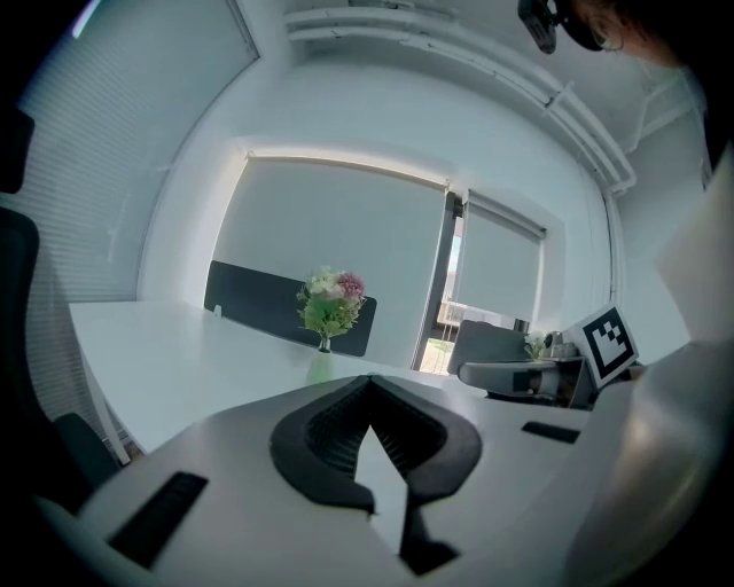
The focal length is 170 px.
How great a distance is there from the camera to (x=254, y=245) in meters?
0.805

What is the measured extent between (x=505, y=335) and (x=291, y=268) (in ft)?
3.405

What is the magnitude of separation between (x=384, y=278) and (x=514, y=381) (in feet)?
2.334

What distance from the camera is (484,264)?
88.6 cm

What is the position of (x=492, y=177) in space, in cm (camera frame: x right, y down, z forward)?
(67.0, -62.2, 70.4)

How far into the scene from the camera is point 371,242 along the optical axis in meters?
0.819

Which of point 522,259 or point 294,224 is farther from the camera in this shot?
point 522,259

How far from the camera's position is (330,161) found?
825 millimetres

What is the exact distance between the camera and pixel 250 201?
80.8 centimetres

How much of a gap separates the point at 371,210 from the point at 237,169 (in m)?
0.900

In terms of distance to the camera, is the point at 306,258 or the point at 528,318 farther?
the point at 528,318

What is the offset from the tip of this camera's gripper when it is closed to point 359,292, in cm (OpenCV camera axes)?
(-2.5, -5.3, 26.6)

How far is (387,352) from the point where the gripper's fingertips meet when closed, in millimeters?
744

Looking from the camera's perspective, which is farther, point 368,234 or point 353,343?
point 368,234

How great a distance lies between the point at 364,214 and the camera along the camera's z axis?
821 millimetres

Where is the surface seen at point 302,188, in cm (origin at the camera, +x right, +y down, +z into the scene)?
(-35.0, -56.3, 81.7)

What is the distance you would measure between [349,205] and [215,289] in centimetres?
75.8

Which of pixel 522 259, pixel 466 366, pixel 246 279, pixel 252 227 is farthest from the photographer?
pixel 522 259

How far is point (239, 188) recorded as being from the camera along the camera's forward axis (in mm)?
808

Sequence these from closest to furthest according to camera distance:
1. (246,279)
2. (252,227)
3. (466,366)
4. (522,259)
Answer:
1. (466,366)
2. (246,279)
3. (252,227)
4. (522,259)

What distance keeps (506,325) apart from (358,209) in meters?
1.201

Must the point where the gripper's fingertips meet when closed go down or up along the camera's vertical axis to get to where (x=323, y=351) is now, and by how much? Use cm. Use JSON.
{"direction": "down", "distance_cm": 7.6}

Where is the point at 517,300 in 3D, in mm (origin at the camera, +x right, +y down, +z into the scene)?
(956, 51, 897)

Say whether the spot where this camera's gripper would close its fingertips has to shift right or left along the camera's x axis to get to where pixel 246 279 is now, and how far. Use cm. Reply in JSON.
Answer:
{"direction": "left", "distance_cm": 51.7}

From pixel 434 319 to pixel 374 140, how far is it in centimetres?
99.8

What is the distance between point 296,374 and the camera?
43.8 cm

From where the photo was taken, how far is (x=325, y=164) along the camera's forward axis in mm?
823
